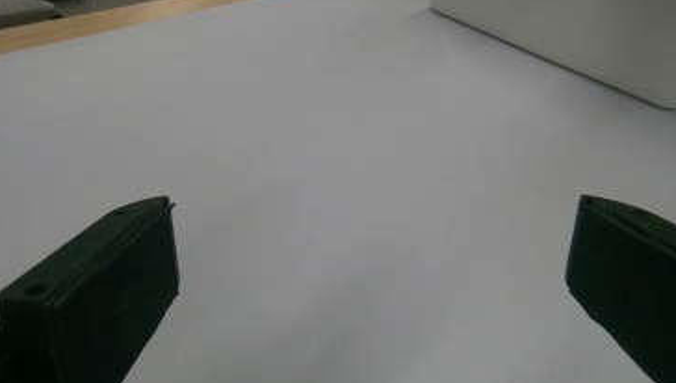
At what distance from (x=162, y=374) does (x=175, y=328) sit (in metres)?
0.02

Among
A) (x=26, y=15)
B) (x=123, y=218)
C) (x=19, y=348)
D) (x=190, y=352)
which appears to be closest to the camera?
(x=19, y=348)

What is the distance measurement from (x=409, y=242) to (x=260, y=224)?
0.08m

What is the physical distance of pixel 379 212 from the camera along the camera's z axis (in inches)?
8.97

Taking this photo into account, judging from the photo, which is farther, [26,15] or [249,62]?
[26,15]

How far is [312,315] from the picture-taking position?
180 mm

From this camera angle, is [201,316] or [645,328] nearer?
[645,328]

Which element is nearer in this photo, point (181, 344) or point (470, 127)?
point (181, 344)

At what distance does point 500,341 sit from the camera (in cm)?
18.0

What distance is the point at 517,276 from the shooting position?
0.21 metres

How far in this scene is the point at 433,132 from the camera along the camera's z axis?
286 mm

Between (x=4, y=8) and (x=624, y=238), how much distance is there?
6.209 ft

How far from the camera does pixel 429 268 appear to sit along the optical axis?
0.670 ft

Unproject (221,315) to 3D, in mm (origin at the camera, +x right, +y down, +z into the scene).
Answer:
(-51, 54, 175)

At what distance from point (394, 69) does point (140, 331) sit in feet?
1.03

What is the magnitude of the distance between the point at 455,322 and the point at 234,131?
0.581 ft

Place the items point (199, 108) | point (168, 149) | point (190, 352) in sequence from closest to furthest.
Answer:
point (190, 352) → point (168, 149) → point (199, 108)

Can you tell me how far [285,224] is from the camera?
0.21 m

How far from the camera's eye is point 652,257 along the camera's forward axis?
0.07 meters

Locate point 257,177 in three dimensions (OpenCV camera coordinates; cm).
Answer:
(-4.8, -0.8, 23.8)

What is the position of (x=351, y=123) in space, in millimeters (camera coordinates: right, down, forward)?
(10, -48, 285)

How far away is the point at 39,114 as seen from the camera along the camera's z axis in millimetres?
258

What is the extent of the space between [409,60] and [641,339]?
324mm
